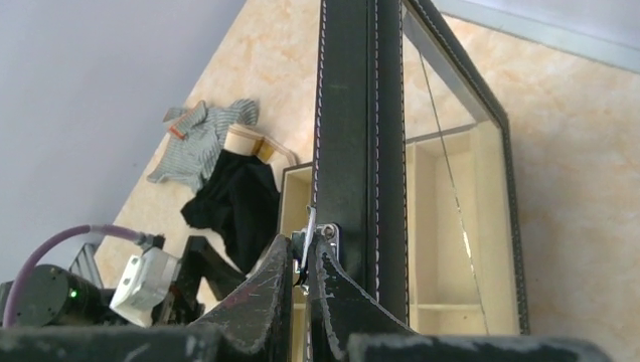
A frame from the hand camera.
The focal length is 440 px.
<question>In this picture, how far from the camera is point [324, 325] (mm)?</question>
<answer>That's 77 mm.</answer>
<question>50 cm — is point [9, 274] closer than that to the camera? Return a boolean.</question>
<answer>false</answer>
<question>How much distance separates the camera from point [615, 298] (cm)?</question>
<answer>The depth is 34.3 cm.</answer>
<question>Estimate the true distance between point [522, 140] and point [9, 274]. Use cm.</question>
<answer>~98.6 cm</answer>
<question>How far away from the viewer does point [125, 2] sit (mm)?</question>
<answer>It's about 762 mm away.</answer>
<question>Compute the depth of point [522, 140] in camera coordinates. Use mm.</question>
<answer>It's 428 mm away.</answer>
